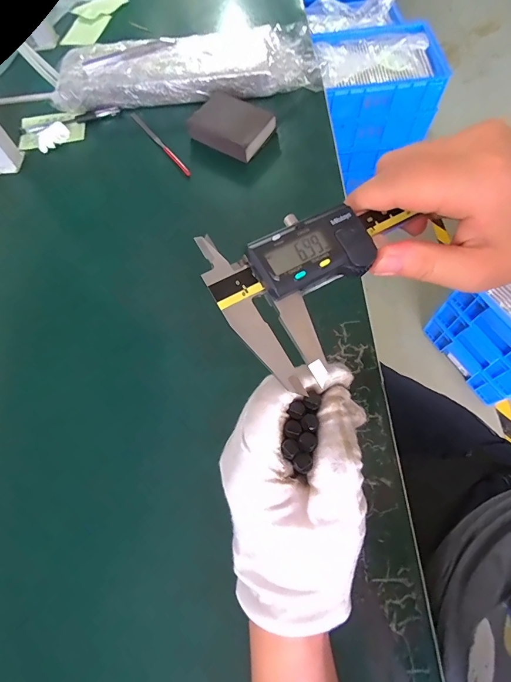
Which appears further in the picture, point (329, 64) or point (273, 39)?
point (329, 64)

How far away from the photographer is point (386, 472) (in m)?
0.307

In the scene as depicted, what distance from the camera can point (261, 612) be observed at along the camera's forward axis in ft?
0.553

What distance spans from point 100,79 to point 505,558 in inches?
27.45

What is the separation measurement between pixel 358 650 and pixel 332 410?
0.224 metres

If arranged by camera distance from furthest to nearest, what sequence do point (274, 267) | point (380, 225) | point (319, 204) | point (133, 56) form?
point (133, 56)
point (319, 204)
point (380, 225)
point (274, 267)

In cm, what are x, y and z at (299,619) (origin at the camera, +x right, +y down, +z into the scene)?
(2.0, 12.7, 16.3)

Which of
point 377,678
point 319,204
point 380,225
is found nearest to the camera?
point 380,225

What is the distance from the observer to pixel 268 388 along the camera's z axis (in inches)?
6.40

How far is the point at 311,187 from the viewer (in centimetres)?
44.5

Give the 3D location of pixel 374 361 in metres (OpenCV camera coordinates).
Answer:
(0.115, 0.020, 0.345)

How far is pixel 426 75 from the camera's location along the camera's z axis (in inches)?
40.18

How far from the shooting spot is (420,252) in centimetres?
17.4

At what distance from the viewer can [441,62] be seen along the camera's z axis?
0.993m

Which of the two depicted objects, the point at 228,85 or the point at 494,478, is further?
the point at 228,85

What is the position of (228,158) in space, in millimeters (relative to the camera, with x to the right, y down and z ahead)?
(-35, -236, 463)

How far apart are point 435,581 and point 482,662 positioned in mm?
85

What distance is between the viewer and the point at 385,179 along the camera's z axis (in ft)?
0.576

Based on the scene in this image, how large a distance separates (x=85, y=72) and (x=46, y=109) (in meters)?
0.080

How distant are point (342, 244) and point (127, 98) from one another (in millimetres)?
490

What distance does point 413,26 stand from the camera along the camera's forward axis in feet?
3.464

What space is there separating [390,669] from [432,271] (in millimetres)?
280

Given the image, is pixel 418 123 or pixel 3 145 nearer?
pixel 3 145
